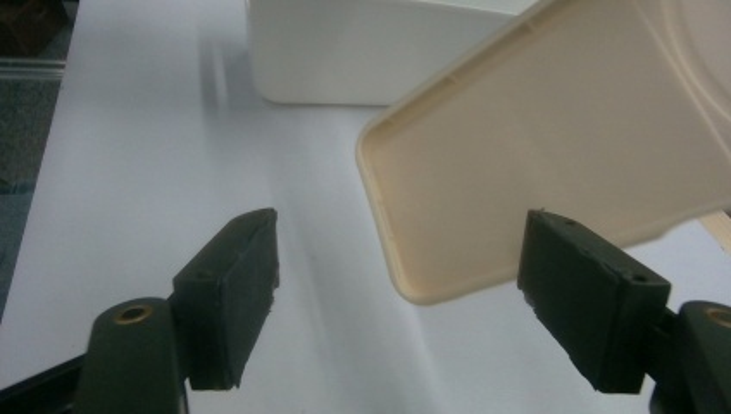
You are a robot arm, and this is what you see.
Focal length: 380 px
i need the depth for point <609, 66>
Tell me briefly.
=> Judging by eye, point <609, 66> is 12.7 cm from the camera.
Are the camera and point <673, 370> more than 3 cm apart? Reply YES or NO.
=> YES
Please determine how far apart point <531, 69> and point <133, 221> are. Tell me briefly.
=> Straight-line distance, point <531, 69> to point <133, 221>: 20.9 cm.
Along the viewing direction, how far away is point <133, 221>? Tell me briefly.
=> The z-distance from the camera to point <133, 221> is 20.5 cm.
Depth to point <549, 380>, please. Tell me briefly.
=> Along the camera's viewing axis, point <549, 380> is 21.3 cm out.
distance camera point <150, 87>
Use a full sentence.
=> Seen from the camera, point <150, 87> lies at a depth of 26.4 cm.
